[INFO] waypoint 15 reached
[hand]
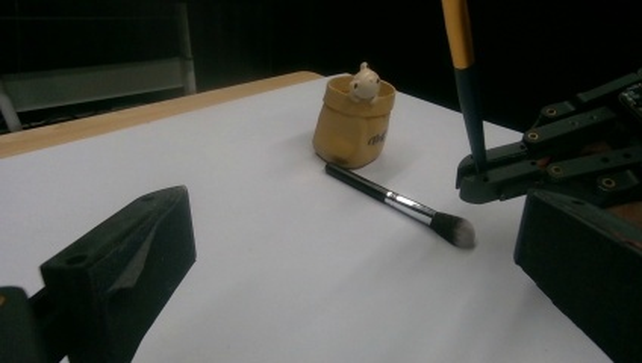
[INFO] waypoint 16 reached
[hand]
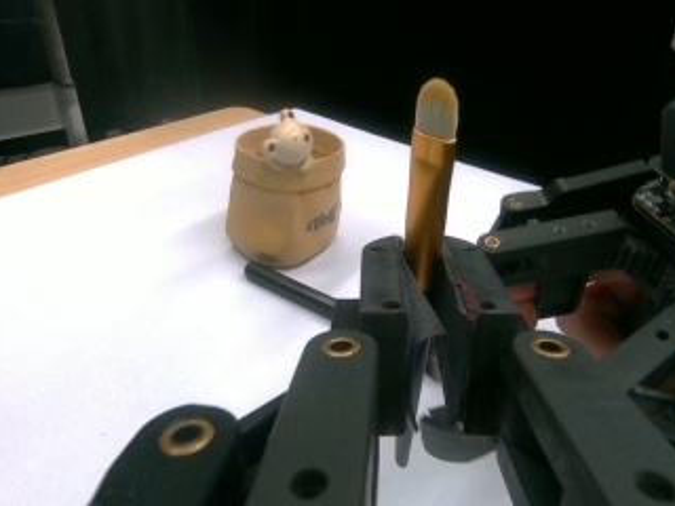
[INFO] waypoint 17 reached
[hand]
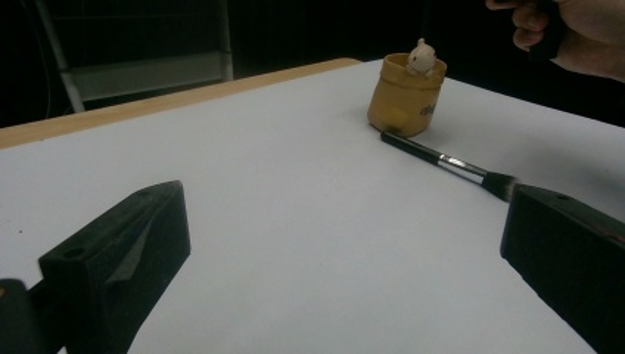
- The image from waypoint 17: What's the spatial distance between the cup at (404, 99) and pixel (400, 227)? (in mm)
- 162 mm
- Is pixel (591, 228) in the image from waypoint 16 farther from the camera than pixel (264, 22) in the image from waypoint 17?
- no
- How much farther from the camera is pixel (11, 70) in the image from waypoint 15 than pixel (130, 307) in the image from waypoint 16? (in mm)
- 940 mm
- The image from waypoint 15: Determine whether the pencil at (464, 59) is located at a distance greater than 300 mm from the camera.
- no
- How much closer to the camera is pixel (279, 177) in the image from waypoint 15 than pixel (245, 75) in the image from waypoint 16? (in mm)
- 916 mm
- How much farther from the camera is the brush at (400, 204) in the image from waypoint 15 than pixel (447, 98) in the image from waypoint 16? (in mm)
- 208 mm
